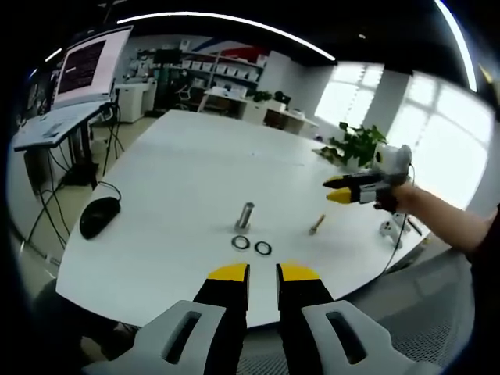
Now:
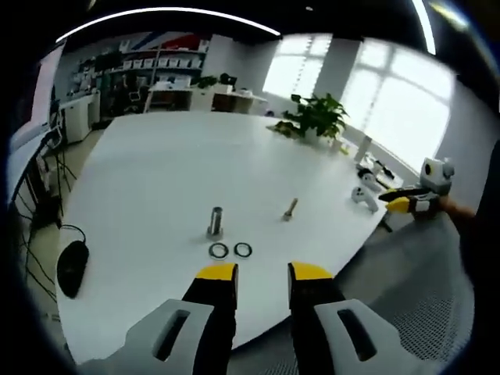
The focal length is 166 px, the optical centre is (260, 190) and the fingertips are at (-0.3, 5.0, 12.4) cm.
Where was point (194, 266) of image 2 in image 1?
[214, 252]
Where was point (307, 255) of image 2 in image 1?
[321, 268]
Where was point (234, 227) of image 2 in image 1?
[261, 226]
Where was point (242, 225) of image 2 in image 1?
[268, 226]
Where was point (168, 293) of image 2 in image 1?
[183, 271]
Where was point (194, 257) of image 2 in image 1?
[216, 244]
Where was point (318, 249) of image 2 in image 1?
[334, 267]
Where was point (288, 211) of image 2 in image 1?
[314, 225]
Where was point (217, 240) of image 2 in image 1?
[242, 233]
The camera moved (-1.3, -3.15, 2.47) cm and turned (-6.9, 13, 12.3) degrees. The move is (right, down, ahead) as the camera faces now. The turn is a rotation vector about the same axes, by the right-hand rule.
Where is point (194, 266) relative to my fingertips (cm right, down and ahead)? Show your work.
Match in image 1: (214, 252)
Lens distortion: too large to triangulate
Estimated depth: about 23.6 cm
Right of the camera: about -10.9 cm
Down from the camera: about 12.5 cm
From the fingertips = (right, down, depth) - fingertips = (-10.9, 12.5, 23.6) - (-0.3, 5.0, 12.4) = (-10.6, 7.5, 11.2) cm
Is that point where the fingertips would close? no
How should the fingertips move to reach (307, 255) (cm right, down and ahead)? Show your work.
Match in image 1: (321, 268)
Lens distortion: too large to triangulate
Estimated depth: about 31.8 cm
Right of the camera: about 9.8 cm
Down from the camera: about 13.5 cm
From the fingertips = (right, down, depth) - fingertips = (9.8, 13.5, 31.8) - (-0.3, 5.0, 12.4) = (10.1, 8.5, 19.4) cm
Is that point where the fingertips would close? no
